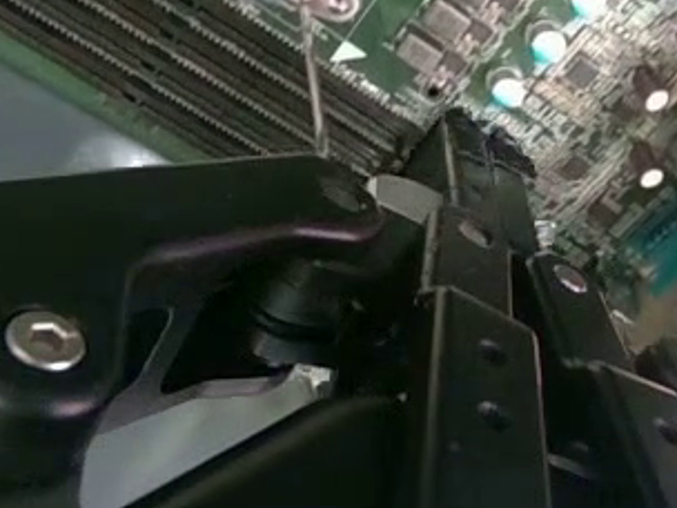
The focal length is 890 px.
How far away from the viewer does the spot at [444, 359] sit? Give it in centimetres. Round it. Approx. 9 cm.
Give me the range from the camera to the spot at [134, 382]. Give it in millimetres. Approx. 94 mm.
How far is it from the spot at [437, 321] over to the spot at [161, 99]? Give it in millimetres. Approx. 151 mm.
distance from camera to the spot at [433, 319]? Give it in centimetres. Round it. Approx. 9 cm.
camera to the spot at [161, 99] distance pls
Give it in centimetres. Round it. Approx. 23 cm.
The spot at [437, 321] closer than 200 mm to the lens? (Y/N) Y.
